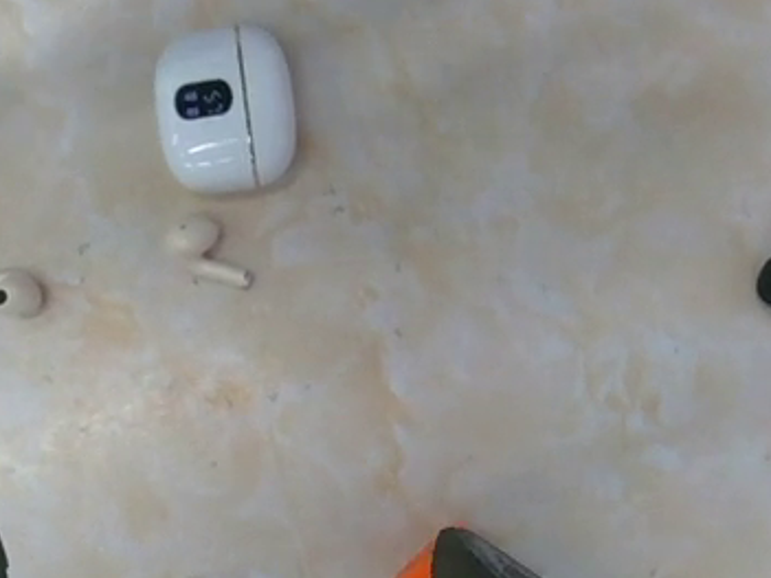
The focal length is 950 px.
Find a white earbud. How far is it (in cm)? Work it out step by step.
Location: (194, 234)
Endpoints: (177, 221), (244, 288)
Span in the image = √((244 − 177)² + (288 − 221)²) = 95 px
Actual span ≈ 3.2 cm
Distance from the camera = focal length × actual span ÷ span in the image = 950 × 3.2 ÷ 95 = 32.0 cm
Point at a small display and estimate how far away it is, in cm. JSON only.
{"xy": [200, 102], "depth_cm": 30.6}
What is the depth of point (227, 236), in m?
0.33
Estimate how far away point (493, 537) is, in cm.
31.9
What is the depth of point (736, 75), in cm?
32.0
